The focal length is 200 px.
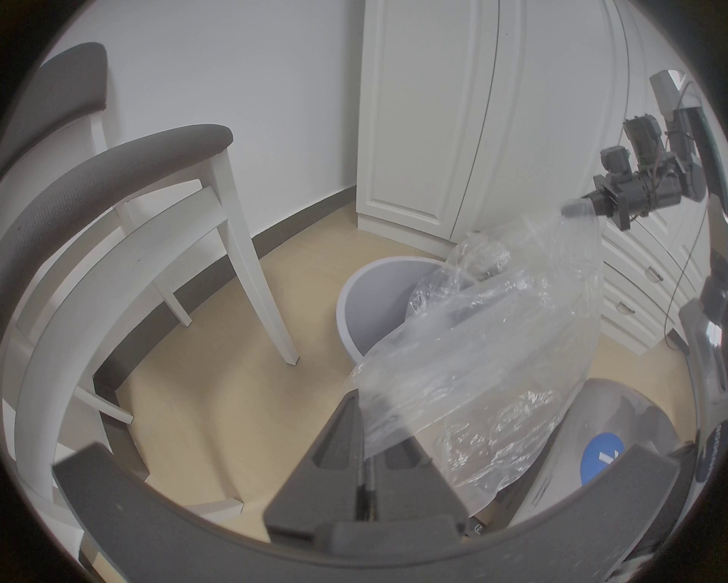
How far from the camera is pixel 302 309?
53.8cm

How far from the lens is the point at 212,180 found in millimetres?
143

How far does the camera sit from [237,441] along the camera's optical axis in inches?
11.32

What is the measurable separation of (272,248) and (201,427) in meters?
0.640

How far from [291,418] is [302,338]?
19.2cm

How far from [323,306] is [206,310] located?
0.378 m

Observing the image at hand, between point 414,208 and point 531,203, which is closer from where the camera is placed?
point 531,203

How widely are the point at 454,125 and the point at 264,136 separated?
581mm

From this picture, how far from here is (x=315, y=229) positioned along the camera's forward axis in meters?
0.859

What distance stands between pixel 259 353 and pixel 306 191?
671 millimetres

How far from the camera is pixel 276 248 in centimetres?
74.6

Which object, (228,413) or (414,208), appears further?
(414,208)

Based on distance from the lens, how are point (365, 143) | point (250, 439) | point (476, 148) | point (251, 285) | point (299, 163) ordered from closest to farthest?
point (251, 285) → point (250, 439) → point (476, 148) → point (365, 143) → point (299, 163)

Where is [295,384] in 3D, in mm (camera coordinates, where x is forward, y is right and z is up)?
(388, -148, -199)

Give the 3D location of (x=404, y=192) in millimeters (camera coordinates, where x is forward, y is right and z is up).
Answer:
(647, 145, 356)

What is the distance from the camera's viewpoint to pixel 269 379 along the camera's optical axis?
0.390 meters

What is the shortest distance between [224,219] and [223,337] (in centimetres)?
41.3

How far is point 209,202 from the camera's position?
5.74 inches

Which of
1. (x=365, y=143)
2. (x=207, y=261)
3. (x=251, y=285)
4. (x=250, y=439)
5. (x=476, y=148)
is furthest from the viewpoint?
(x=365, y=143)

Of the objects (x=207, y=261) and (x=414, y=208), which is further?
(x=414, y=208)

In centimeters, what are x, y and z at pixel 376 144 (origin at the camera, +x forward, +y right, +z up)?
(57.3, 4.5, 50.8)

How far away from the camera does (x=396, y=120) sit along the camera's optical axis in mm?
491

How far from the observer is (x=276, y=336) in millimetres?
335
